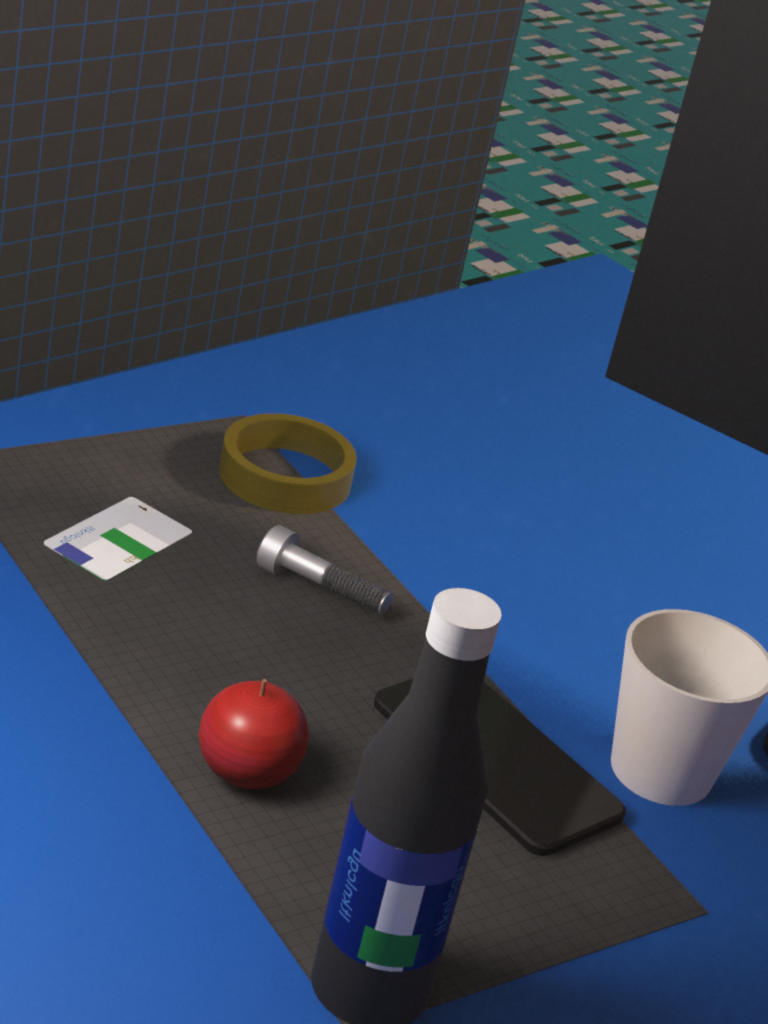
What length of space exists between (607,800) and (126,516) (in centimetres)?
37.5

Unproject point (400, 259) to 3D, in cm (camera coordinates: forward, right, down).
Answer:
(187.1, 1.6, -24.1)

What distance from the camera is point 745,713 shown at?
1.10 metres

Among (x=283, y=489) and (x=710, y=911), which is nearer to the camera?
(x=710, y=911)

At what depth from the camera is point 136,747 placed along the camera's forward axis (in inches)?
43.03

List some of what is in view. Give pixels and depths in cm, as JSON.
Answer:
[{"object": "card", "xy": [117, 538], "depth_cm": 125.9}, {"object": "bolt", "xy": [316, 569], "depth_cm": 123.8}]

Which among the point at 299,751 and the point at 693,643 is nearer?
the point at 299,751

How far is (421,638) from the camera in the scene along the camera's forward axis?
123.1 centimetres

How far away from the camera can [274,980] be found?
96.5 centimetres

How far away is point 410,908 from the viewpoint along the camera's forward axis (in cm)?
90.7

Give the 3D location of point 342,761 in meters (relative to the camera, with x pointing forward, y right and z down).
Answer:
(1.115, -0.024, 0.142)

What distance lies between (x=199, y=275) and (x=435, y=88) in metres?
0.29

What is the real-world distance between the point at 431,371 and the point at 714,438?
0.744 feet

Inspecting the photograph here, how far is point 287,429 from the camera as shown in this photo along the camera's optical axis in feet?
4.54

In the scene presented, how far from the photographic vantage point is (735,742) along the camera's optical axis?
1121 mm

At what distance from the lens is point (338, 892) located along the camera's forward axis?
0.93 metres

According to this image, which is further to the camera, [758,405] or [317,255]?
[317,255]

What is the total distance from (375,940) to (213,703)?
0.646ft
